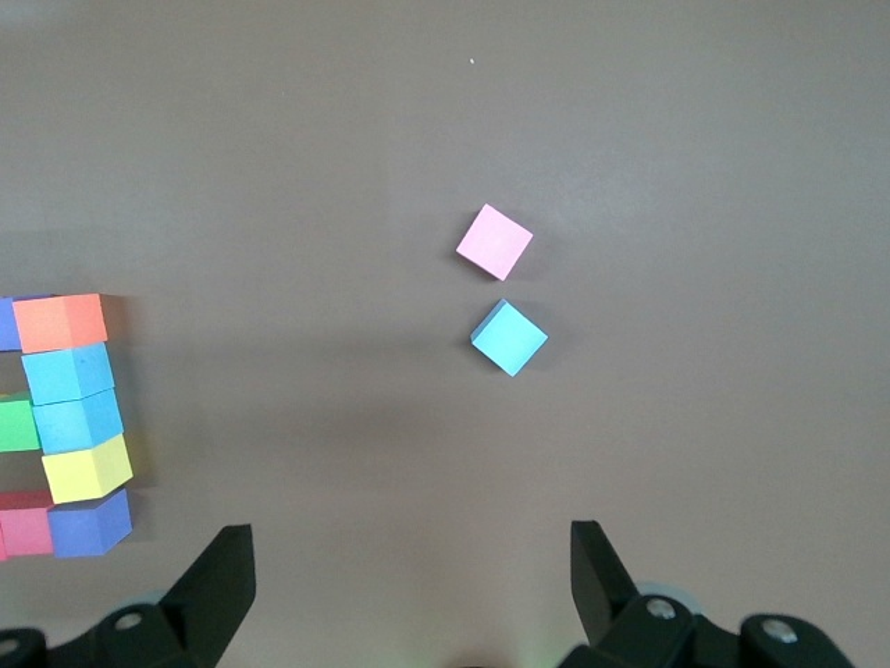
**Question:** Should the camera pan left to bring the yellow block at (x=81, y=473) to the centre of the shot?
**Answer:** Yes

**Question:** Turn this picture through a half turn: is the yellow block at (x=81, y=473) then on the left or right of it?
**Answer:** Right

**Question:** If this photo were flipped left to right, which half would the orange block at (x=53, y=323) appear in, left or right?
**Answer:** Right

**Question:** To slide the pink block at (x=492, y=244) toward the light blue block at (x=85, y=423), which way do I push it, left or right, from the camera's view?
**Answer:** Left

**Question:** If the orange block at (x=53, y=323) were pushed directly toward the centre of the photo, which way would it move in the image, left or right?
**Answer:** Right

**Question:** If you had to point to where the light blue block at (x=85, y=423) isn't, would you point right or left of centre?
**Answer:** Right

